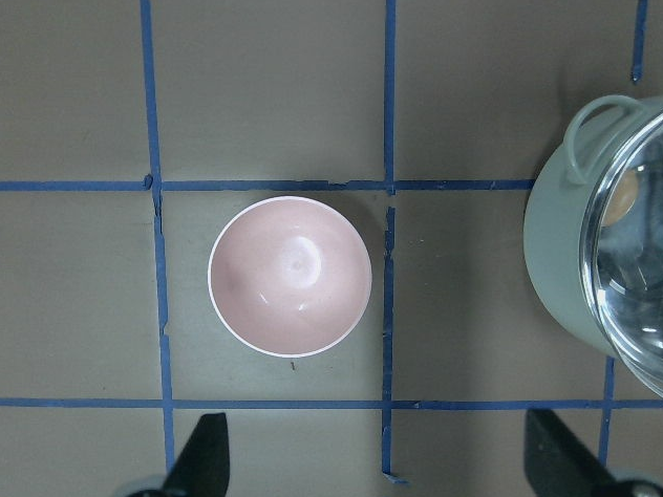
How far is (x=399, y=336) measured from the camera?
518mm

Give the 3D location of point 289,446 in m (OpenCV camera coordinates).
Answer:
(-0.047, 0.219, 0.538)

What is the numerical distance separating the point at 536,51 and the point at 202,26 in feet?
1.073

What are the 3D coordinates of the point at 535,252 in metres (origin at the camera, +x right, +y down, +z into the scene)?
(0.190, 0.003, 0.453)

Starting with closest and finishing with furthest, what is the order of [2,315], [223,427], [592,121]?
[223,427], [592,121], [2,315]

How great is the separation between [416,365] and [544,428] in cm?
40.0

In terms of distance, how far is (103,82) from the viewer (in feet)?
1.593

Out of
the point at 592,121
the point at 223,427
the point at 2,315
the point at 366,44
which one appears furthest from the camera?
the point at 2,315

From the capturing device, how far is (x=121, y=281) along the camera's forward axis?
1.689 feet

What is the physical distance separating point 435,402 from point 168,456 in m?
0.303

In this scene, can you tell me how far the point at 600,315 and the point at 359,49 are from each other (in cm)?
32.3

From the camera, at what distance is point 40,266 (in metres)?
0.514

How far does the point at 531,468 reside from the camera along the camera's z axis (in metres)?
0.140

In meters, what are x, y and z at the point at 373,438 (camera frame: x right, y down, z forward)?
(0.047, 0.210, 0.535)

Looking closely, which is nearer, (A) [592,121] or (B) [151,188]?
(A) [592,121]

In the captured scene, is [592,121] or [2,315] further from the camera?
[2,315]

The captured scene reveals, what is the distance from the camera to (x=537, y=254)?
0.450m

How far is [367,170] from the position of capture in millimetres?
494

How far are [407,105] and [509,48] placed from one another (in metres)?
0.112

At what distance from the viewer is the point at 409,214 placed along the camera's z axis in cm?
50.0

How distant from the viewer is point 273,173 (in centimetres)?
49.7

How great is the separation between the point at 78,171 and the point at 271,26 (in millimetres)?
244

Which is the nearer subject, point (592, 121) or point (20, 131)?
point (592, 121)
